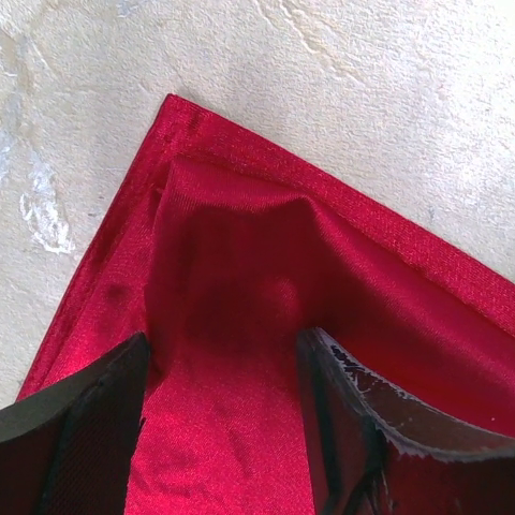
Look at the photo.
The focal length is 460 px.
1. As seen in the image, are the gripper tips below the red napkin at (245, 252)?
yes
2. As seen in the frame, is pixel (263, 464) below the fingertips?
yes
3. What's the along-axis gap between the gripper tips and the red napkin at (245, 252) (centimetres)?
1.2 centimetres
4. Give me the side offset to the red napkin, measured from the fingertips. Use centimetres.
right by 0.5 centimetres
